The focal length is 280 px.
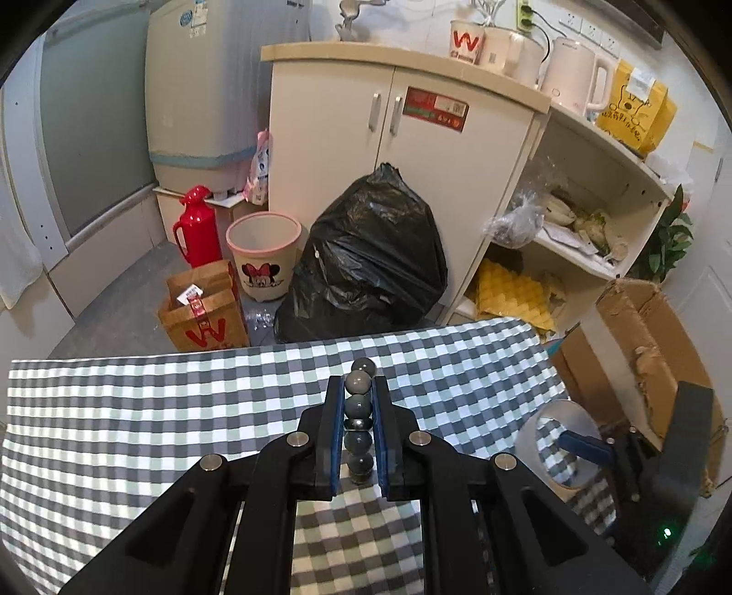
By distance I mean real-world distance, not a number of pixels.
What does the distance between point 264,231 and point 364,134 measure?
46.4 cm

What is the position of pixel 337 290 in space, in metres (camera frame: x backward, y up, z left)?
(-0.709, 0.060, 0.044)

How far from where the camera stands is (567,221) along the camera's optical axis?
697 mm

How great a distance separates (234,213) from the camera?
2.794ft

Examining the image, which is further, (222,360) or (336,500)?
(222,360)

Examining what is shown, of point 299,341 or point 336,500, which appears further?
point 299,341

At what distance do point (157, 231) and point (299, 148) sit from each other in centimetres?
82.3

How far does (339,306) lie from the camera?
0.705 m

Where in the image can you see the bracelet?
(358, 428)

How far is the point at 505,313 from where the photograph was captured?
0.816 m

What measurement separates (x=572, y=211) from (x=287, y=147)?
968 millimetres

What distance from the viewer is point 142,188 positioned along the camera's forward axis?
85.2 cm

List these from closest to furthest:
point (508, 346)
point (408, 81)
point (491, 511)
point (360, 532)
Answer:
point (491, 511), point (360, 532), point (508, 346), point (408, 81)

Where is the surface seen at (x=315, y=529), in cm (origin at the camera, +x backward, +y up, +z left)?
(-13.5, -13.2, 2.4)

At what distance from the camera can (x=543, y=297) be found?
909mm

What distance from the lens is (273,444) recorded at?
77mm

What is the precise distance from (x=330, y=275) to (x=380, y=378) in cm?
60.4

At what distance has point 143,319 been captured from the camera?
2.624 ft
